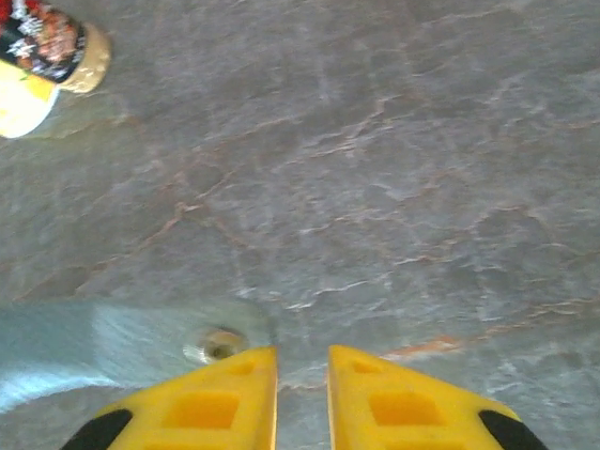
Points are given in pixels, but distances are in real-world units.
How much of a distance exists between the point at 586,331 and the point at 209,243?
150 mm

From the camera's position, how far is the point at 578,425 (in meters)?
0.134

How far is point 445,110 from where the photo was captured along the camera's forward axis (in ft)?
0.518

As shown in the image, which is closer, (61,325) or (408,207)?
(408,207)

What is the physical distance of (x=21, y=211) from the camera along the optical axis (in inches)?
9.80

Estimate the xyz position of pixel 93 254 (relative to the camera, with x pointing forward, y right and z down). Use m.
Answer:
(0.222, -0.110, 0.016)

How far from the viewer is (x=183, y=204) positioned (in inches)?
7.96

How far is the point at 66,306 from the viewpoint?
0.743ft

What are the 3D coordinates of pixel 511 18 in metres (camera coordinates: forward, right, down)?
(0.151, 0.079, -0.077)

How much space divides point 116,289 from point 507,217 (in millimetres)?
184

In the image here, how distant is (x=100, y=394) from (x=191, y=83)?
0.163 metres

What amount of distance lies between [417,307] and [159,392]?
109 mm

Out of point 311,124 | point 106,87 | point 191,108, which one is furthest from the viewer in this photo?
point 106,87

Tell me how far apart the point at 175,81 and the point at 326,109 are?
8.6 cm

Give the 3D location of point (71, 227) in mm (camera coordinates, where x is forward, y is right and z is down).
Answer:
(231, -127, 1)

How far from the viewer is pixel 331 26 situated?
0.590 feet

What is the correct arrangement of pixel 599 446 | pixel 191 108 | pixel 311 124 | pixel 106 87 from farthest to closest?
1. pixel 106 87
2. pixel 191 108
3. pixel 311 124
4. pixel 599 446

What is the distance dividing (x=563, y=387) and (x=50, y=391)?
239 mm

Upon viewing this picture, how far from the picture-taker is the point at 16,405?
23.5 cm

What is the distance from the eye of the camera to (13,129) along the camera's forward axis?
246mm

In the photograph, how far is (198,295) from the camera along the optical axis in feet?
0.637

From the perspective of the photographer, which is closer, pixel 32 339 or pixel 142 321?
pixel 142 321
